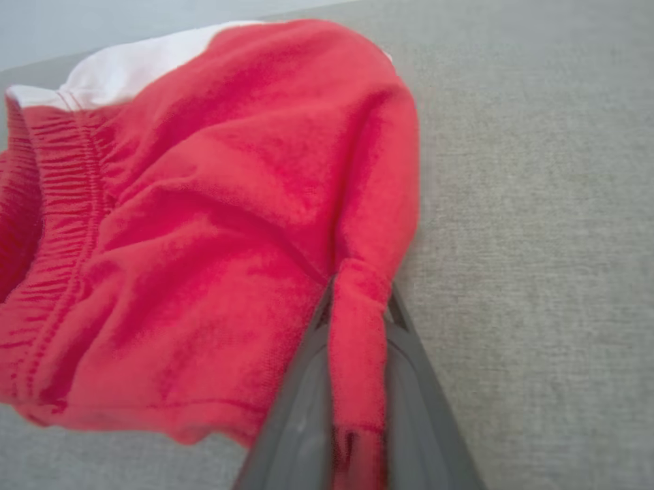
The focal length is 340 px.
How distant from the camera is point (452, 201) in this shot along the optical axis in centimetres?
12.1

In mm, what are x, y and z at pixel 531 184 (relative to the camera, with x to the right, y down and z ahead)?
(76, -23, 117)

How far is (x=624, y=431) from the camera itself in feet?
0.246

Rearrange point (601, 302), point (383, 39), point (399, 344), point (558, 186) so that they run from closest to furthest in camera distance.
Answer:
1. point (399, 344)
2. point (601, 302)
3. point (558, 186)
4. point (383, 39)

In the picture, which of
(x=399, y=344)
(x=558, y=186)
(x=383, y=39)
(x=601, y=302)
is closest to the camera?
(x=399, y=344)

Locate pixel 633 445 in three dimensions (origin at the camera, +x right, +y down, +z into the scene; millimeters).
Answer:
(77, 51, 73)

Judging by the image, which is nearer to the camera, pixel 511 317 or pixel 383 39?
pixel 511 317

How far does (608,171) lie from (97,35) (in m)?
0.680

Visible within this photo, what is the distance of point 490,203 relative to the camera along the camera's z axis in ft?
0.383

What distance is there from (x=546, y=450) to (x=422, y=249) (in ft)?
0.218

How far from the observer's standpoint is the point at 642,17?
0.169m

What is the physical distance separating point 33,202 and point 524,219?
0.182 m

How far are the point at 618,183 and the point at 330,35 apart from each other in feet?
0.377

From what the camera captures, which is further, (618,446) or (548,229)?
(548,229)

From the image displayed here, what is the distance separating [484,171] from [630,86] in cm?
9.1

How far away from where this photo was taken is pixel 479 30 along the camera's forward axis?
19.0 centimetres

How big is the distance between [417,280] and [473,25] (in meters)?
0.183

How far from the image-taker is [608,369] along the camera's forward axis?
0.082m

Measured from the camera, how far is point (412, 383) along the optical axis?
0.204ft

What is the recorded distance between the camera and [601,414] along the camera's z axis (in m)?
0.078

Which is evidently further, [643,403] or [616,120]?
[616,120]

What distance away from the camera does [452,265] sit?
108 mm

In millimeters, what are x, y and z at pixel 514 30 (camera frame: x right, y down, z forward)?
(111, -128, 183)
